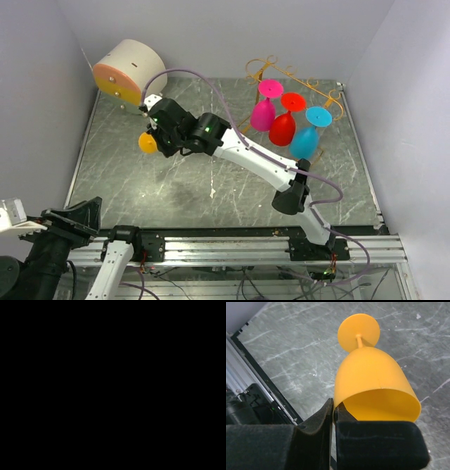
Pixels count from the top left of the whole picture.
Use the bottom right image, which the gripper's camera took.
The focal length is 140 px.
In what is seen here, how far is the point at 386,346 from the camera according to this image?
0.374 metres

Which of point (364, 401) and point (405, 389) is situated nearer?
point (405, 389)

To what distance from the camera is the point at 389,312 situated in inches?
14.60

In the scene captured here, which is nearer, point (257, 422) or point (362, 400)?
point (362, 400)

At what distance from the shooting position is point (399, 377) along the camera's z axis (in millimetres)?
121

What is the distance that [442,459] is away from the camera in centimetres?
36.4

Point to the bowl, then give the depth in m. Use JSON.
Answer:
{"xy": [372, 382], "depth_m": 0.109}

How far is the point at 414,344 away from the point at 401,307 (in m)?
0.103

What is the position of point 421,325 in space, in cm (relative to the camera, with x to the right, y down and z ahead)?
(21.5, -15.9, 36.2)

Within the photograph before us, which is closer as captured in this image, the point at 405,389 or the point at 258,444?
the point at 258,444

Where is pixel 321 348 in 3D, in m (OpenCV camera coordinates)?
(-0.054, -0.104, 0.396)

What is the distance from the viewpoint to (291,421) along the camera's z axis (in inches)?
16.45

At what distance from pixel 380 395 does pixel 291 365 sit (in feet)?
1.037

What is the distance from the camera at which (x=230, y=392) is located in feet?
1.410

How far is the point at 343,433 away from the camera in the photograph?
0.033 meters

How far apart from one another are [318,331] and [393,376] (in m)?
0.335

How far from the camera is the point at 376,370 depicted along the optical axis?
0.119 meters
